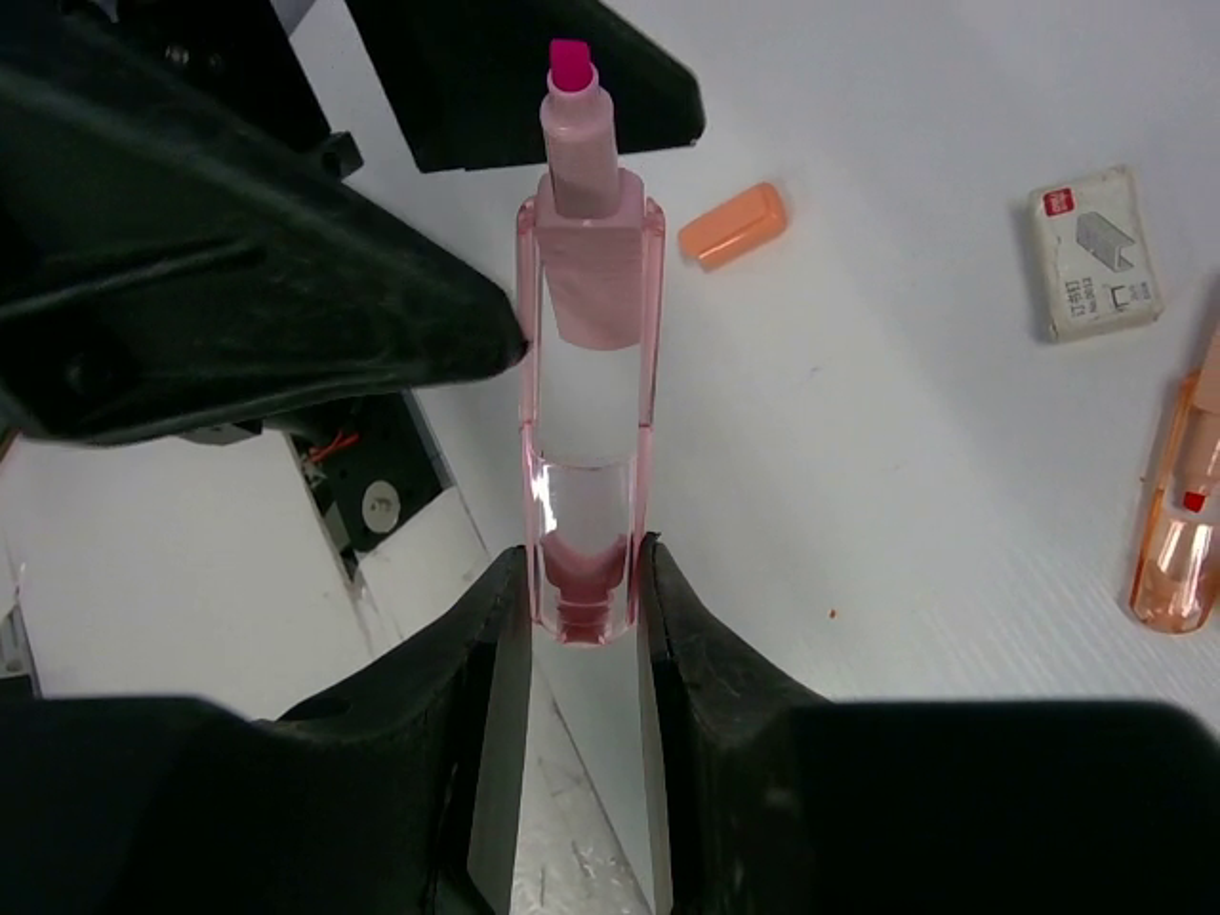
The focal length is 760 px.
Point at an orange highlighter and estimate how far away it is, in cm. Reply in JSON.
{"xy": [1175, 582], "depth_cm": 23.5}
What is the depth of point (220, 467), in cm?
52.9
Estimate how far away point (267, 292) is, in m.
0.104
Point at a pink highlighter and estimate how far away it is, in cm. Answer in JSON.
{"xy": [591, 233], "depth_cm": 12.6}
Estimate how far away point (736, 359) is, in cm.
32.8
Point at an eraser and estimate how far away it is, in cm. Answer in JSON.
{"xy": [1095, 262], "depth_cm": 24.7}
